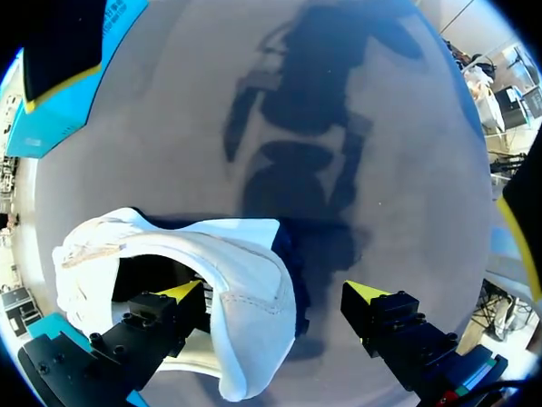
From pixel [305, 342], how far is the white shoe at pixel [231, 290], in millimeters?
152 millimeters
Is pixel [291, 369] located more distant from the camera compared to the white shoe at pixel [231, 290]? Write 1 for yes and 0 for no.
1
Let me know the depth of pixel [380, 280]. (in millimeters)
155 millimeters
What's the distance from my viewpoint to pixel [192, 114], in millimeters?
166 millimeters
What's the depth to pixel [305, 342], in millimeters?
158 millimeters
